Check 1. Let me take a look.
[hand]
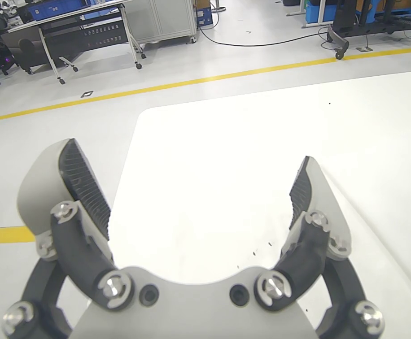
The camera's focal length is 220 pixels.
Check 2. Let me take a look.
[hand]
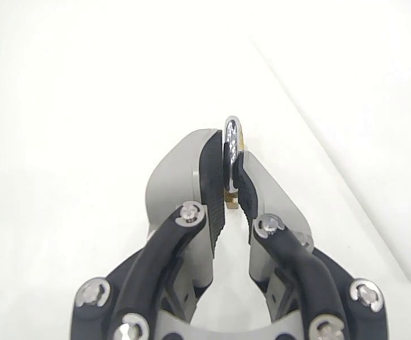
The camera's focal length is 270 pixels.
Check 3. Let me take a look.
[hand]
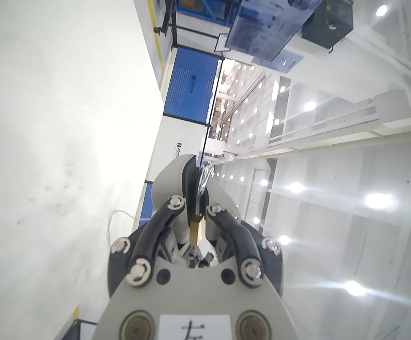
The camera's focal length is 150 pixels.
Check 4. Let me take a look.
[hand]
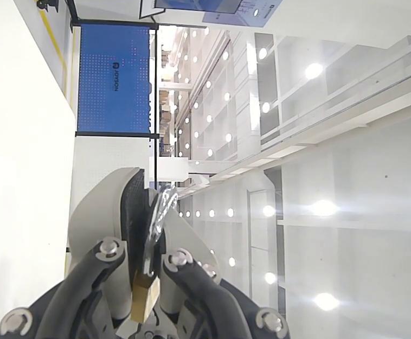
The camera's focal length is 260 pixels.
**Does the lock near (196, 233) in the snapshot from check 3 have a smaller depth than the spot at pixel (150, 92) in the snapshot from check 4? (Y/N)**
Y.

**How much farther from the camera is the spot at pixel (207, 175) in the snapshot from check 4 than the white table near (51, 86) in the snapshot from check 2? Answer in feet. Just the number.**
20.2

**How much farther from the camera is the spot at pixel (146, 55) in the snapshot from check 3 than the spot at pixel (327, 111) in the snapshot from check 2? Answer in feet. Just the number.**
0.5

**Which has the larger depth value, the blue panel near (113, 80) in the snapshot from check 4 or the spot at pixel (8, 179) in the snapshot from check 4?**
blue panel near (113, 80) in the snapshot from check 4

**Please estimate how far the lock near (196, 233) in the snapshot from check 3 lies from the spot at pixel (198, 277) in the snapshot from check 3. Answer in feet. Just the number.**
0.2

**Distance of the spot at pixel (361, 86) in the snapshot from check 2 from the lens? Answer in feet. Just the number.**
0.6

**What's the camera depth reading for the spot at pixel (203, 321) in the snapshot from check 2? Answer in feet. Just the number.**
0.5

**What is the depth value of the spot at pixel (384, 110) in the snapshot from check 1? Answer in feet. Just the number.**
1.3

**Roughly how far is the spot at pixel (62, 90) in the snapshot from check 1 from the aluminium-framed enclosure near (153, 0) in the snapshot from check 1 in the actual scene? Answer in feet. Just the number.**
5.3

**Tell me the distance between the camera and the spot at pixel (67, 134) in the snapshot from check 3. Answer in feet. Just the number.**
0.6

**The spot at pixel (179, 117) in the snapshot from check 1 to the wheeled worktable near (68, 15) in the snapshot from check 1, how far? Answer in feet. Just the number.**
8.7

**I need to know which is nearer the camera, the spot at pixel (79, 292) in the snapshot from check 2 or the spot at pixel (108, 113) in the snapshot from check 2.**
spot at pixel (79, 292) in the snapshot from check 2

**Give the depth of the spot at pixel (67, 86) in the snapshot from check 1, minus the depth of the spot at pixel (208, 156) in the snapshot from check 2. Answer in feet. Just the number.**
7.7

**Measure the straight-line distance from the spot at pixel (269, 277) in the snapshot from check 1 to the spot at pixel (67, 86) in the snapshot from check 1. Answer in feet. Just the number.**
10.2

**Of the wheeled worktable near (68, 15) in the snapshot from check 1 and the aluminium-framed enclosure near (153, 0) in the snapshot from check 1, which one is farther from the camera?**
aluminium-framed enclosure

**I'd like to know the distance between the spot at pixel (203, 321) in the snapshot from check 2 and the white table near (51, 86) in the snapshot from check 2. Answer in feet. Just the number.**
0.7

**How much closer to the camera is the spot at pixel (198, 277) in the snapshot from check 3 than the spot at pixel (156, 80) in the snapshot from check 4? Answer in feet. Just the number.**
10.7

